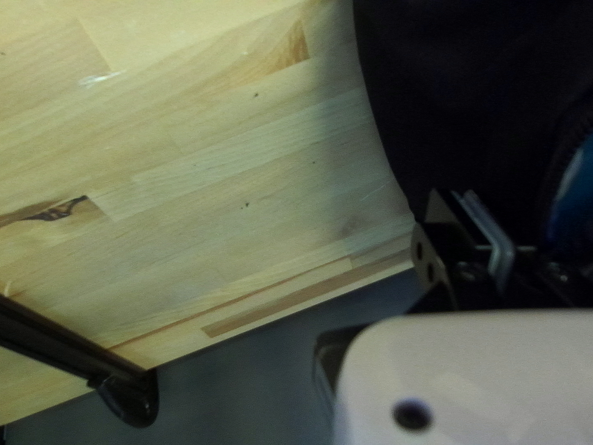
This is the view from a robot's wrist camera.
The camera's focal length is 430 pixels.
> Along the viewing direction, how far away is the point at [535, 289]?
11.7 cm
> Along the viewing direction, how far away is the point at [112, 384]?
36.9 cm
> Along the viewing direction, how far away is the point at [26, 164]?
20.6 cm
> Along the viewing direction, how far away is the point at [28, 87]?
17.8 cm
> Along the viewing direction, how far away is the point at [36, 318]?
29.8 cm
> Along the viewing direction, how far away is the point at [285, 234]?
32.2 cm
